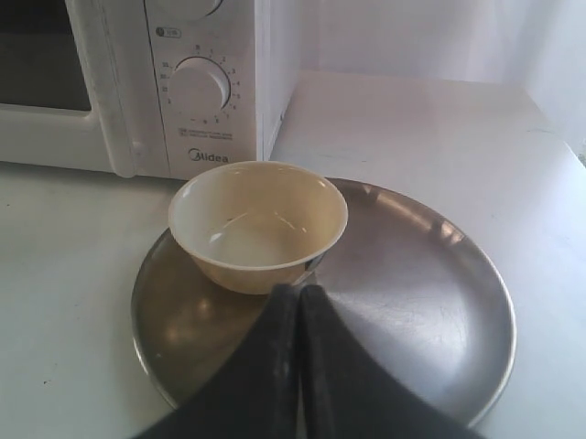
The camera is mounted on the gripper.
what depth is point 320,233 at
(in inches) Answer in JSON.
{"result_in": 14}
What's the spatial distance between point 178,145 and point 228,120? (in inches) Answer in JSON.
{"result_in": 2}
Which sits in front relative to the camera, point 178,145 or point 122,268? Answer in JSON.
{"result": "point 122,268"}
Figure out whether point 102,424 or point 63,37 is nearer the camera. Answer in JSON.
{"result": "point 102,424"}
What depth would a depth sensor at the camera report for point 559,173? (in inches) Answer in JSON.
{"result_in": 20}
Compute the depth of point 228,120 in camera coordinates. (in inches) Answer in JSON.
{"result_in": 15}
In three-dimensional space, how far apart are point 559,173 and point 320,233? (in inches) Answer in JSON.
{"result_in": 12}
